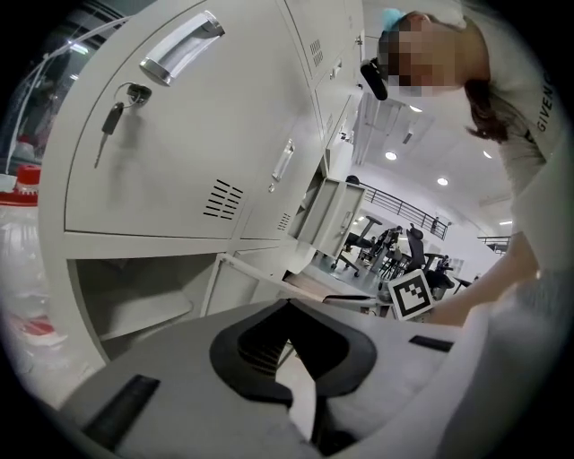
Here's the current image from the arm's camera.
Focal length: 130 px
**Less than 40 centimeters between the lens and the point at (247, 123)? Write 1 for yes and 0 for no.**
1

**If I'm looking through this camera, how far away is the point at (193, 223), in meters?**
around 0.18 meters

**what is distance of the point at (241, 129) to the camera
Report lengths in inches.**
around 7 inches

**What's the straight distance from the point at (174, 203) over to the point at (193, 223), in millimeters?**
around 46 millimeters

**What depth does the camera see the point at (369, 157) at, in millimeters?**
around 5275 millimeters

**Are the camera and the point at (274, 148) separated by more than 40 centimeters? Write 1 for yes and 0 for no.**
0

